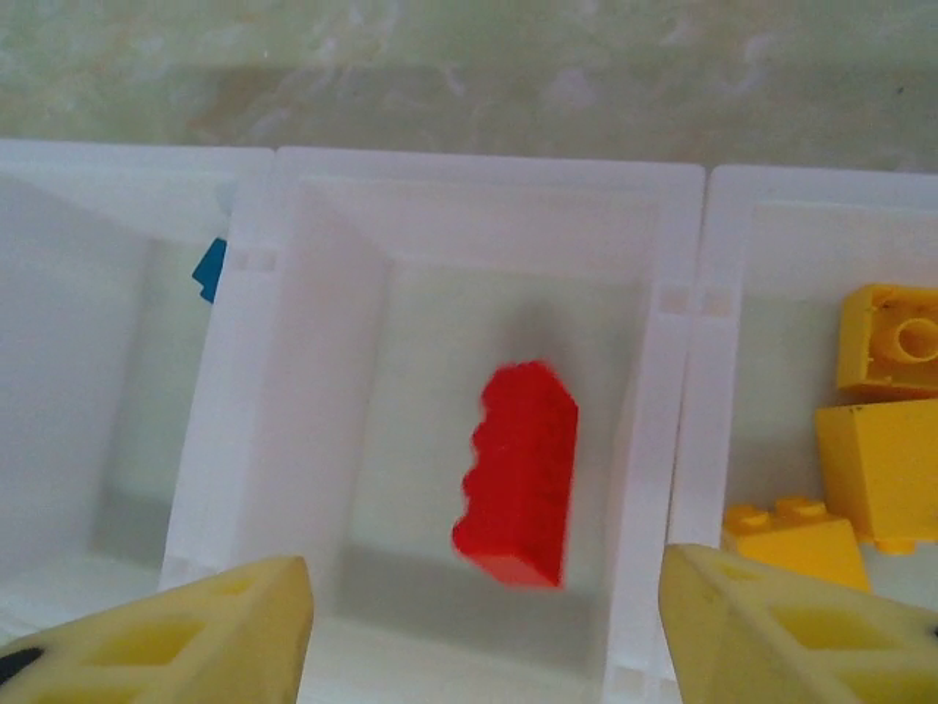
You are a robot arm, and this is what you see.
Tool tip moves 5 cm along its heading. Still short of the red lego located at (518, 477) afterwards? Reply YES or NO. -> YES
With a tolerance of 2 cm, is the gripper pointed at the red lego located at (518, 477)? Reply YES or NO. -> NO
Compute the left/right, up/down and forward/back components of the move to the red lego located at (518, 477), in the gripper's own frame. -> right by 1.1 cm, then down by 2.8 cm, then forward by 6.4 cm
